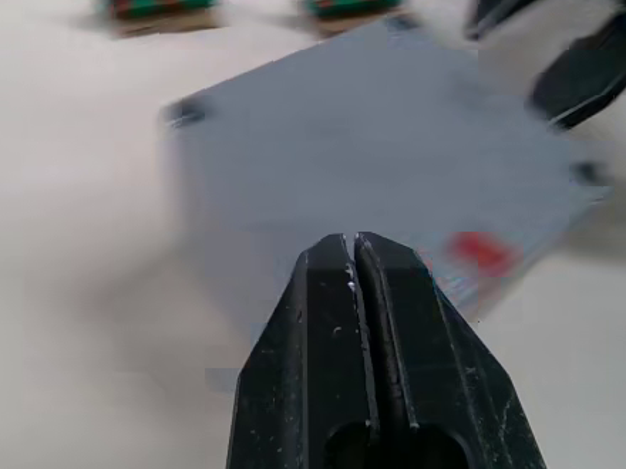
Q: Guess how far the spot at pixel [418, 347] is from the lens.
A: Its depth is about 6.7 centimeters.
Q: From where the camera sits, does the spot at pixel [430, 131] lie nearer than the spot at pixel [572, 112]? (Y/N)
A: Y.
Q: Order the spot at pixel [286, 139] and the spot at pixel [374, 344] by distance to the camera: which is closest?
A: the spot at pixel [374, 344]
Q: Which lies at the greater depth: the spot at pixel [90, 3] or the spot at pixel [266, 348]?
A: That's the spot at pixel [90, 3].
